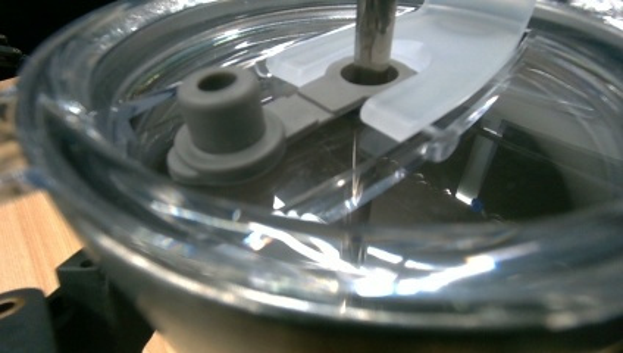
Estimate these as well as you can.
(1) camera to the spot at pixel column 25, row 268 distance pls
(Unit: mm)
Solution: 206 mm
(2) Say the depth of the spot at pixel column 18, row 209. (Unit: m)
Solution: 0.244 m
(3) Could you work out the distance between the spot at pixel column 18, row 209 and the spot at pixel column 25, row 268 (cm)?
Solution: 6.4 cm
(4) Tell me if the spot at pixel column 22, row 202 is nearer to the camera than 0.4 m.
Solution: yes
